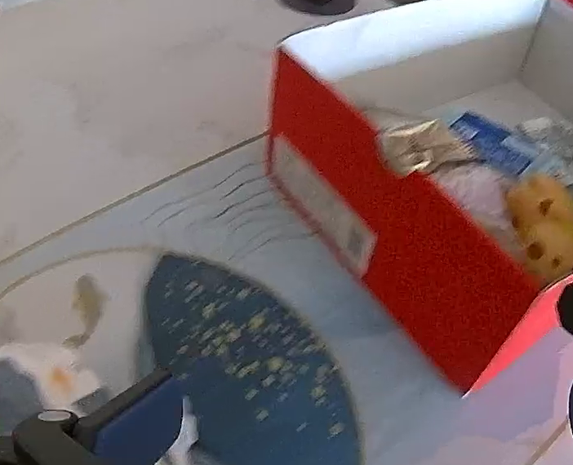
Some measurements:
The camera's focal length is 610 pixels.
1. how much further is the red box at column 384, row 219 than the tissue pack at column 8, row 390 from the cam
Use cm. Answer in a sentence.
The red box at column 384, row 219 sits deeper in the scene than the tissue pack at column 8, row 390, by 8 cm.
2. How much distance lies between the spot at column 485, row 205 and the red box at column 384, row 219, point to point? Use cm. Answer in a sentence.
The direct distance between the spot at column 485, row 205 and the red box at column 384, row 219 works out to 8 cm.
3. dist the tissue pack at column 8, row 390 to the spot at column 185, row 204? Use cm. Answer in a sentence.
The distance from the tissue pack at column 8, row 390 to the spot at column 185, row 204 is 19 cm.
4. For this photo, is the spot at column 311, row 78 or the spot at column 513, row 28 closer to the camera? Answer in a sentence.
Between the spot at column 311, row 78 and the spot at column 513, row 28, the one closer to the camera is the spot at column 311, row 78.
5. At what distance from the camera does the spot at column 261, row 400 appear? Use cm. Answer in a sentence.
From the viewpoint of this photo, the spot at column 261, row 400 is 32 cm away.
6. The spot at column 202, row 239 is how far from the camera? Use cm. Answer in a sentence.
Seen from the camera, the spot at column 202, row 239 lies at a depth of 38 cm.
